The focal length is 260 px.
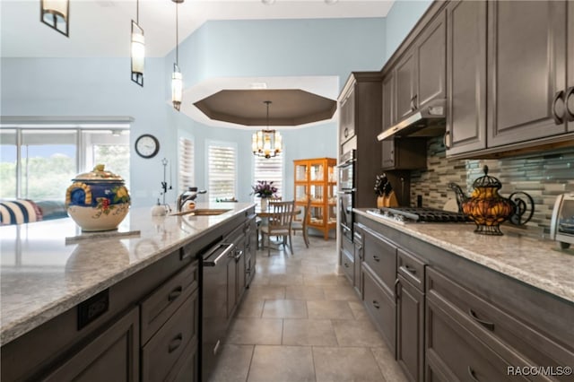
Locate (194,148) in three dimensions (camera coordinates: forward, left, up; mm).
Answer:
(5621, 2011, 923)

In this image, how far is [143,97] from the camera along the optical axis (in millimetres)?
4527

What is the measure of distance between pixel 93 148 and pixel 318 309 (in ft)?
16.1

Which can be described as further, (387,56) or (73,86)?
(73,86)

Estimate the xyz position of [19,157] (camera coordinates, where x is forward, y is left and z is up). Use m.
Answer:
(4.73, 4.88, 0.61)

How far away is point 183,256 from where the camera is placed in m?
1.17

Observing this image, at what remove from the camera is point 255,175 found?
21.5ft

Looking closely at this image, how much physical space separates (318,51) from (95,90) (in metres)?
3.92

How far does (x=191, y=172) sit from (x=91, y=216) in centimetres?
467

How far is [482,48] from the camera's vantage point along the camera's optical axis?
139 cm

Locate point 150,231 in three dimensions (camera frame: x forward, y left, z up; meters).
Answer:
(1.30, 0.68, -0.20)

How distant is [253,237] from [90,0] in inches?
142

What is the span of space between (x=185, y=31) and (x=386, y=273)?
4.10 meters

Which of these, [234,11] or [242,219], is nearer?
[242,219]

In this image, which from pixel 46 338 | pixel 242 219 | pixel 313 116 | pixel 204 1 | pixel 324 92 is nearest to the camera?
pixel 46 338

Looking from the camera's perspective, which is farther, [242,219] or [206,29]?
[206,29]

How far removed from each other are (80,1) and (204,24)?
4.93 ft

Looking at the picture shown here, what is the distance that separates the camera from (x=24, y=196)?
184 inches

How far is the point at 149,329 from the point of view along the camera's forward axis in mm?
884

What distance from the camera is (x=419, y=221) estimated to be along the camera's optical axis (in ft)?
5.43

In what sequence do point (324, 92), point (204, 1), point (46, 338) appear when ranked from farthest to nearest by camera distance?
point (324, 92), point (204, 1), point (46, 338)

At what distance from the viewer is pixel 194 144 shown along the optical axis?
5.62 metres

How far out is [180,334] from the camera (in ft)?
3.75
